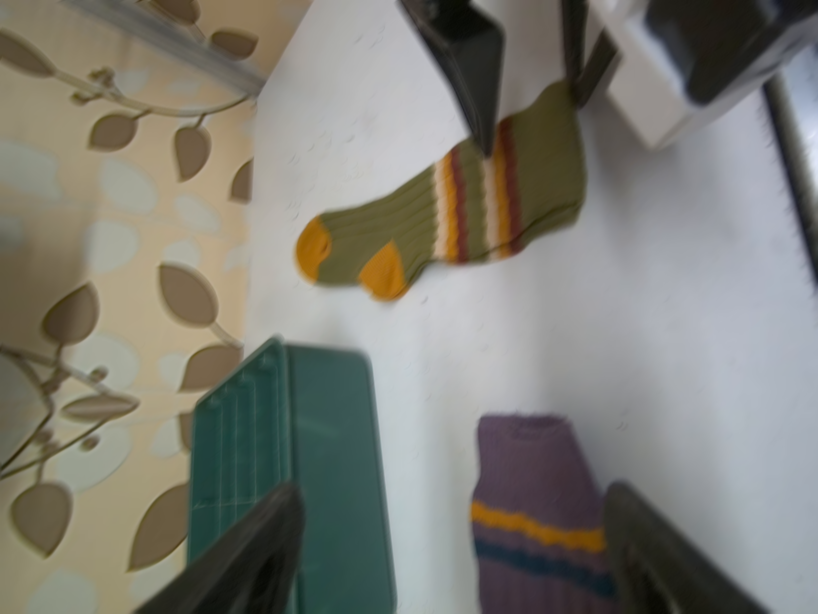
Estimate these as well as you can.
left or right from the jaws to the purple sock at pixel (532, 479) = right
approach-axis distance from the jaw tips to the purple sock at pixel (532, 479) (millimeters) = 65
